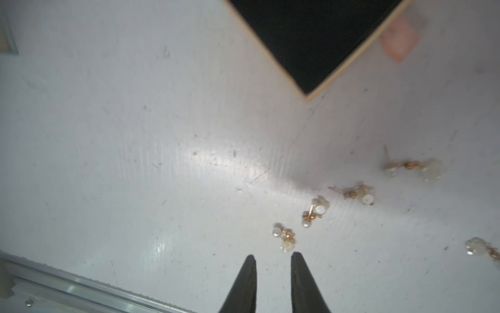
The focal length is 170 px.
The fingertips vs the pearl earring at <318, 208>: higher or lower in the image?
In the image, the fingertips appear lower than the pearl earring at <318, 208>.
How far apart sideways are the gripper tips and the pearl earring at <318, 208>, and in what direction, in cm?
Should be 4.1 cm to the right.
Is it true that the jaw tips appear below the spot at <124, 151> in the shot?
Yes.
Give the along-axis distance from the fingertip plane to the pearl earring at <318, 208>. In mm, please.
About 39 mm.
